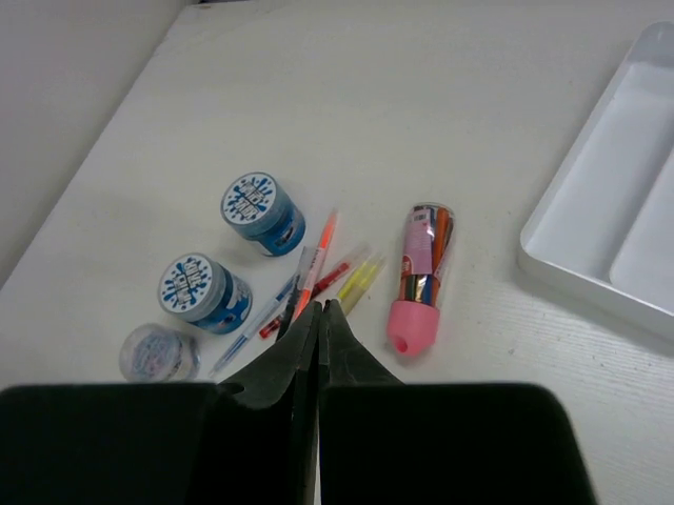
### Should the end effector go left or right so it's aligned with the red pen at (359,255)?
Right.

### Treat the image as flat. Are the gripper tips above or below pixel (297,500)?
Above.

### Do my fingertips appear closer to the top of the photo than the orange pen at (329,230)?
No.

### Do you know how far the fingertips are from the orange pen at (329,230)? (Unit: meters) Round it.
0.29 m.

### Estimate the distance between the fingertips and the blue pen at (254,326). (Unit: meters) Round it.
0.28 m.

